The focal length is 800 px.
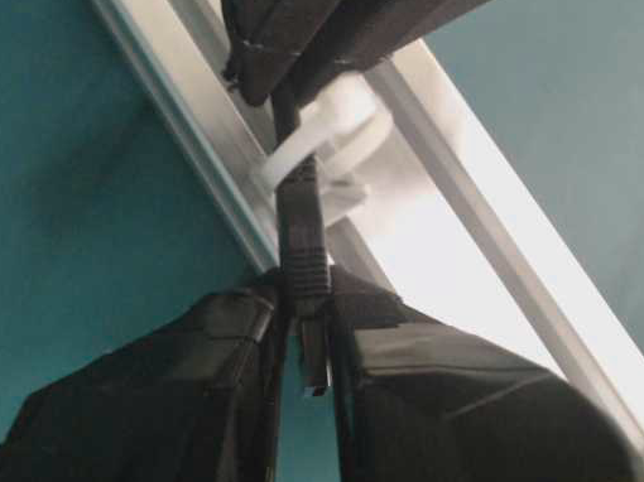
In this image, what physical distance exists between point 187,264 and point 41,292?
0.032 meters

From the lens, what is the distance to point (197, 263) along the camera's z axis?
185mm

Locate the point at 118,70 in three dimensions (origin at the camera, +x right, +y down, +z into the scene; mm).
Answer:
(-48, -40, 192)

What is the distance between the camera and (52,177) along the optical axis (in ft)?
0.608

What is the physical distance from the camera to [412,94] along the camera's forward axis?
0.172 meters

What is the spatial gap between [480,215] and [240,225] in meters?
0.052

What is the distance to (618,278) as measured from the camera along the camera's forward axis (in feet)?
0.652

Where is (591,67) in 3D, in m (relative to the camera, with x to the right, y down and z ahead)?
(0.068, -0.044, 0.209)

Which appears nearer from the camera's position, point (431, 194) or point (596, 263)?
point (431, 194)

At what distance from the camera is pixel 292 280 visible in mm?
148

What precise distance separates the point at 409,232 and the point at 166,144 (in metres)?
0.063

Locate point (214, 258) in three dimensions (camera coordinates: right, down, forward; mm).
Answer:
(-25, 4, 186)

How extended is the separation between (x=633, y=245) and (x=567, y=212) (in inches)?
0.72

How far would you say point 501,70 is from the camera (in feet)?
0.674

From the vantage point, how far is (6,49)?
0.625 feet

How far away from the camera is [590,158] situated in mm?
203

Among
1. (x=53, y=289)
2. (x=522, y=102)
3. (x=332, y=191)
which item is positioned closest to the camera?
(x=332, y=191)

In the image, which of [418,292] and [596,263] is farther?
[596,263]

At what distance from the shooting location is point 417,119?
0.559 feet

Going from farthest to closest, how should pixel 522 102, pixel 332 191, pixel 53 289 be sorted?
pixel 522 102, pixel 53 289, pixel 332 191

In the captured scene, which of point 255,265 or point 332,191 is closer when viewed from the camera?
point 332,191

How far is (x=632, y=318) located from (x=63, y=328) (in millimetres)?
132

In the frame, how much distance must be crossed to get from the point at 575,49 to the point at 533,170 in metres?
0.035
